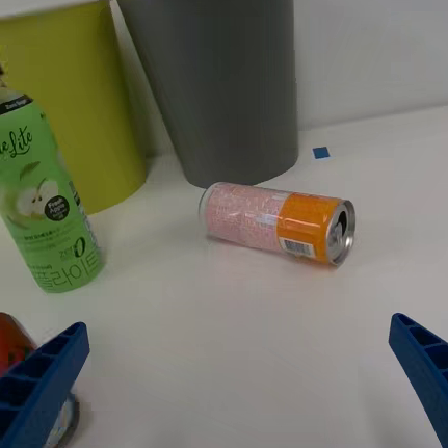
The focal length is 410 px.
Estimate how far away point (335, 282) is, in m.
0.317
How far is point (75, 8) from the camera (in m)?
0.409
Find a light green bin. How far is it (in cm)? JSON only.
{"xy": [66, 106], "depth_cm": 43.8}
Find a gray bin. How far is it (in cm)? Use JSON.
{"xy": [217, 75], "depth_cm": 42.0}
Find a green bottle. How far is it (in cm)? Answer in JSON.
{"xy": [45, 206], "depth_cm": 33.2}
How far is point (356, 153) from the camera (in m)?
0.521
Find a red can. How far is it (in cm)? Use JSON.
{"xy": [11, 342], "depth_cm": 26.2}
